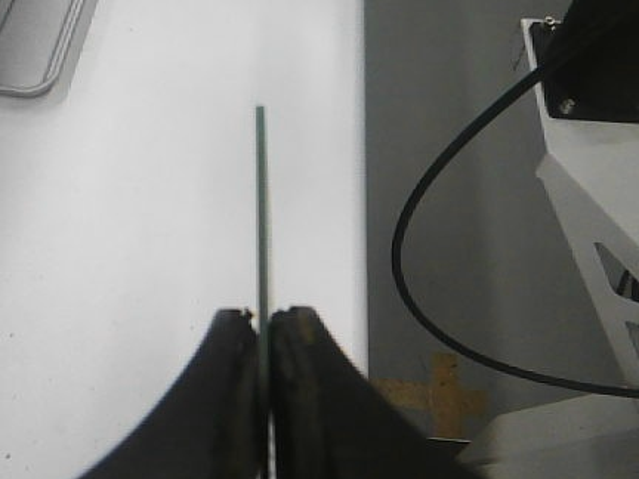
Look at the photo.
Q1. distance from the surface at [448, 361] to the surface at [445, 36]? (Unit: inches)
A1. 28.9 in

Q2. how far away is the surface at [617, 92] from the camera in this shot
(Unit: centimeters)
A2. 43.0 cm

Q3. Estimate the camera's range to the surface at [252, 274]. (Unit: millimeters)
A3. 368 mm

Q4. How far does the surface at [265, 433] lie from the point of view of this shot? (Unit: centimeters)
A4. 11.6 cm

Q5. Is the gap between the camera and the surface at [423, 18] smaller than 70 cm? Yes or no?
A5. No

